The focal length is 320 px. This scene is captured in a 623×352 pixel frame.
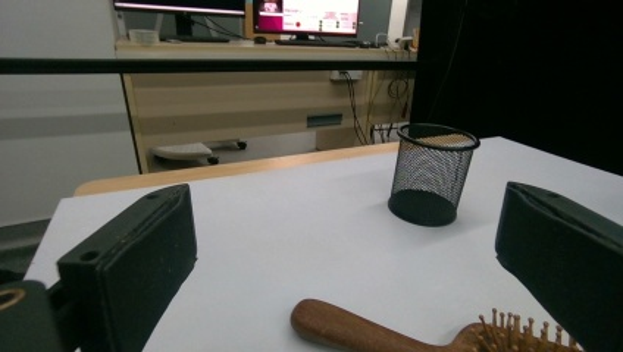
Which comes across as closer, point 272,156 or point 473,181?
point 473,181

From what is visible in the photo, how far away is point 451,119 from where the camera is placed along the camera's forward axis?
146.5 centimetres

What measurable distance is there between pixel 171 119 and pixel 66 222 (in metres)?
1.12

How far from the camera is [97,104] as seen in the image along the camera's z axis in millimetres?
1185

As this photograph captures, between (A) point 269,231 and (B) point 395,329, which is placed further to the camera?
(A) point 269,231

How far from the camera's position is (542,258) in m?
0.07

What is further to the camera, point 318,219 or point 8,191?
point 8,191

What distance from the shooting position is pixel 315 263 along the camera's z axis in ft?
0.98

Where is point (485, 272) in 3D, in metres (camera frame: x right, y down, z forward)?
(0.162, 0.090, 0.296)

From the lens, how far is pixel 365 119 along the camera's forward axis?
176.5 cm

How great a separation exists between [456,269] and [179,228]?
0.28 metres

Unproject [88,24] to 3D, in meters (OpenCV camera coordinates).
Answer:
(-0.758, -0.518, 1.075)

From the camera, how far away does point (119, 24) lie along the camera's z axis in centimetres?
140.8

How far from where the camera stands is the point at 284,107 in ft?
5.16

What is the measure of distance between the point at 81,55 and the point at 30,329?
1364 millimetres

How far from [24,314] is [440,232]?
1.182 ft

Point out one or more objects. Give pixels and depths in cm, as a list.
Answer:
- cup (432, 175): 34.2 cm
- brush handle (346, 330): 21.4 cm

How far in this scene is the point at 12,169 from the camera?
3.739 feet
